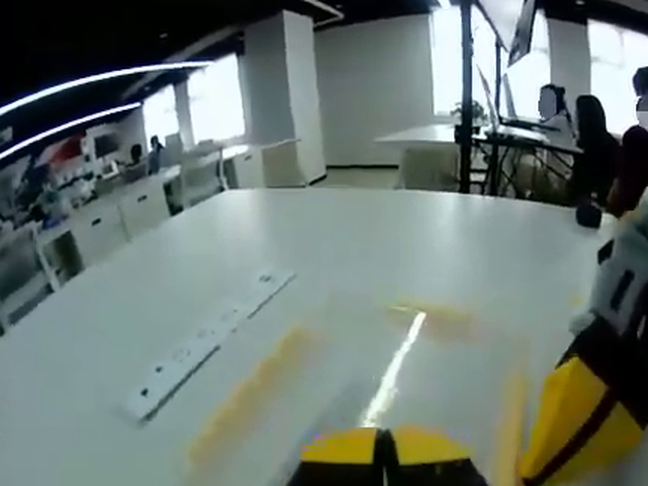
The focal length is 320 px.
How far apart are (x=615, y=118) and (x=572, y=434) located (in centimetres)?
563.6

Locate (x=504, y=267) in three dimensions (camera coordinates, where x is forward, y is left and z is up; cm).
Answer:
(38.4, -24.6, -2.9)

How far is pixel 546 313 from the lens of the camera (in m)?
0.279

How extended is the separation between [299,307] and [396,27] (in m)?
5.184

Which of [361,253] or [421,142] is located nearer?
[361,253]

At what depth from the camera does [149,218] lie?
211.4cm

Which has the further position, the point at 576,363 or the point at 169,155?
the point at 169,155

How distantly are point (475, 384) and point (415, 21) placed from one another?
5267mm

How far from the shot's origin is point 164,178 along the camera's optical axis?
238.6cm

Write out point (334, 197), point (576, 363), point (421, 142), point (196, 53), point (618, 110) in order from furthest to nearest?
point (196, 53)
point (618, 110)
point (421, 142)
point (334, 197)
point (576, 363)

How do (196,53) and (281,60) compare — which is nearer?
(281,60)

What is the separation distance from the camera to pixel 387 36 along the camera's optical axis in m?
4.190

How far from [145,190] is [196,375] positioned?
7.414 feet

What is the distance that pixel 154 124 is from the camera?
232.93 inches

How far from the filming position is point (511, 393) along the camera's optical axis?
20.1cm

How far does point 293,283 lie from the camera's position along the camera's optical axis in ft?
1.394

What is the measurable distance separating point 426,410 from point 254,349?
18.2 cm

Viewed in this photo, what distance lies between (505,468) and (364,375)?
14.4 cm

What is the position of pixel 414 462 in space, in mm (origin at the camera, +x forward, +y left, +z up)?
(69, -23, -60)

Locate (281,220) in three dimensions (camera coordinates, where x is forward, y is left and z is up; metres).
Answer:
(0.687, 0.092, 0.050)

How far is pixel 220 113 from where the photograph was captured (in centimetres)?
540.5

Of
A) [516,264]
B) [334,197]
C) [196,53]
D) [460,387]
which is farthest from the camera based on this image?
[196,53]

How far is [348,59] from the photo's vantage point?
180.87 inches
